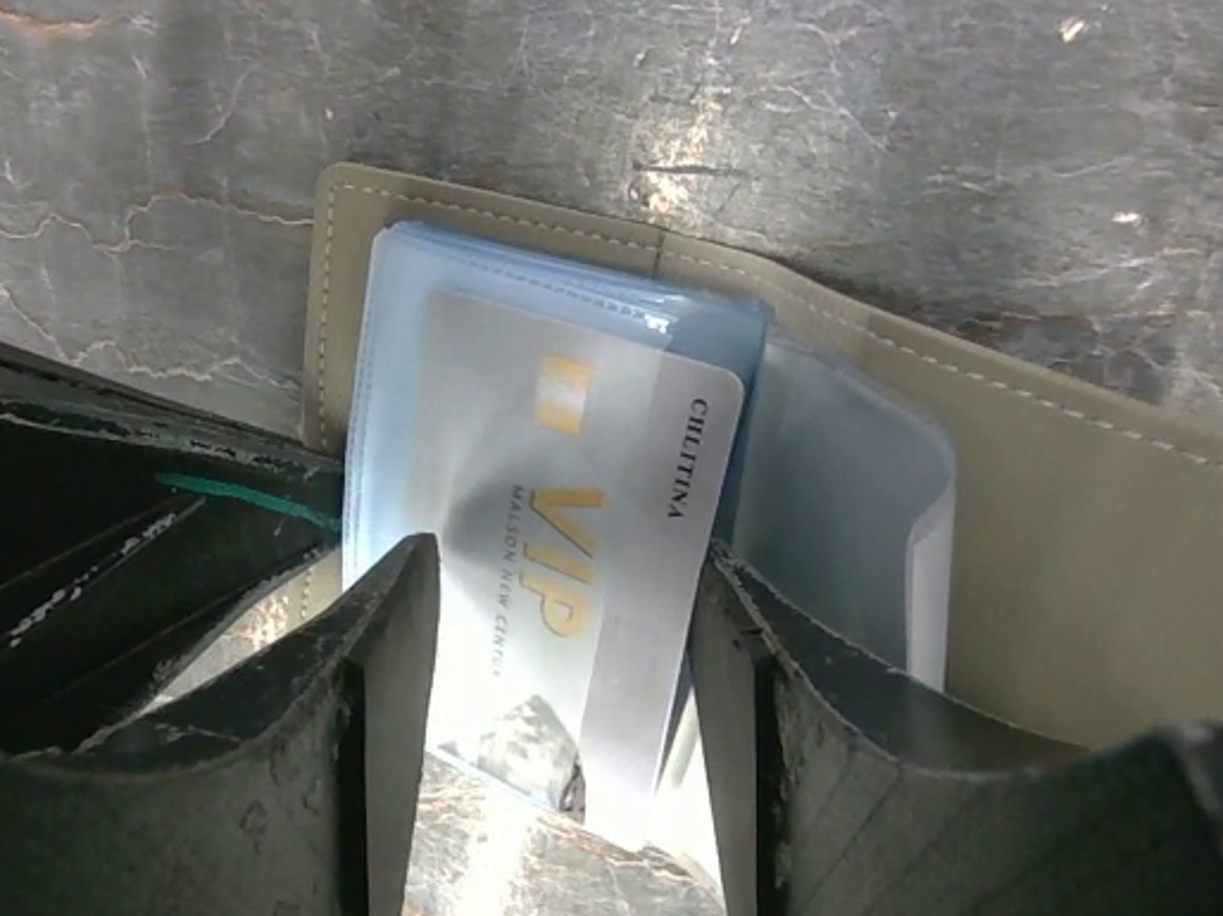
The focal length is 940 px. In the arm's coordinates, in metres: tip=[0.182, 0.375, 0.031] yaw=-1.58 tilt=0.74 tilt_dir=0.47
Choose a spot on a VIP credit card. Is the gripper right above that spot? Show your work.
VIP credit card: at (553, 507)
Where the gripper would land: (558, 560)
Offset right in the image ≈ 0.000 m
Offset up in the image ≈ 0.009 m
Image right, in the arm's axes = (cos(yaw), sin(yaw)) = (cos(-1.58), sin(-1.58)) = (-0.009, -1.000)
Image up, in the arm's axes = (-sin(yaw), cos(yaw)) = (1.000, -0.009)
Move = offset right * image right + offset up * image up = 0.000 * (-0.009, -1.000) + 0.009 * (1.000, -0.009) = (0.009, 0.000) m
New position = tip + move = (0.182, 0.375) + (0.009, 0.000) = (0.191, 0.375) m
Distance to move = sqrt(0.009^2 + 0.000^2) = 0.009 m
Lined up (within 0.02 m)? 0.009 < 0.02, so yes
